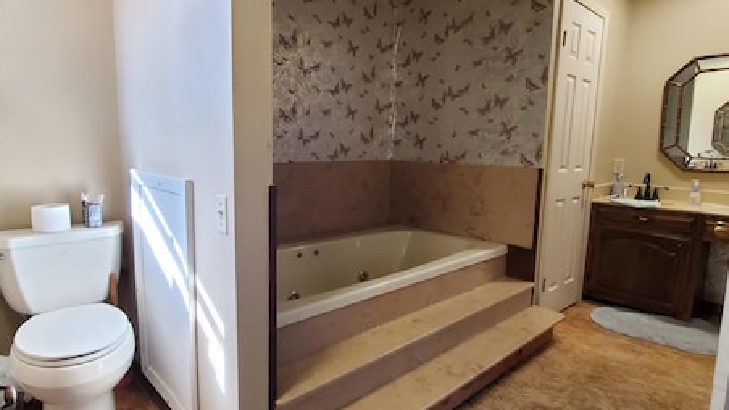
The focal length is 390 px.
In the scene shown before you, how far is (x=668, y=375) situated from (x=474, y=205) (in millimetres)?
1377

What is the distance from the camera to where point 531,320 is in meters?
2.36

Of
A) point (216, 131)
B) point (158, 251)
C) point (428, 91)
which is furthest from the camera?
point (428, 91)

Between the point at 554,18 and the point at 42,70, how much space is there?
8.81ft

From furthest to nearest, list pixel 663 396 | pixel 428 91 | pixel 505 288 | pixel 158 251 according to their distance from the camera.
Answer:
pixel 428 91 > pixel 505 288 > pixel 663 396 > pixel 158 251

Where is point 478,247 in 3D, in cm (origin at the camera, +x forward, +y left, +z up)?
(263, -76, -27)

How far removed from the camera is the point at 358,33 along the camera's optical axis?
2833 mm

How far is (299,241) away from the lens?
2628 millimetres

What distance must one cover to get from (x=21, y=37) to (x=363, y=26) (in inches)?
78.8

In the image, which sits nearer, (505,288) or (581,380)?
(581,380)

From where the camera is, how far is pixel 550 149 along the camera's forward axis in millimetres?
2454

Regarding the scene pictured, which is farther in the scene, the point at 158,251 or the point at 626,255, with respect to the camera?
the point at 626,255

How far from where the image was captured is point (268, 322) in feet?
4.23

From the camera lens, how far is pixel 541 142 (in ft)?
7.93

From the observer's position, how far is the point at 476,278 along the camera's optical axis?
246 centimetres

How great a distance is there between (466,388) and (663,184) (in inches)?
96.3

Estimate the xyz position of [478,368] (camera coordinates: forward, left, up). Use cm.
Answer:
(187, -53, -75)

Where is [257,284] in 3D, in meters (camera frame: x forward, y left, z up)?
(1.23, 0.33, -0.24)

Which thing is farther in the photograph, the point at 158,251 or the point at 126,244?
the point at 126,244

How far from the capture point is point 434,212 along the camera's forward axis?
302 cm

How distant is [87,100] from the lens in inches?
73.7

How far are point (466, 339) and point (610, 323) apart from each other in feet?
4.04

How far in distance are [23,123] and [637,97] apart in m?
3.97
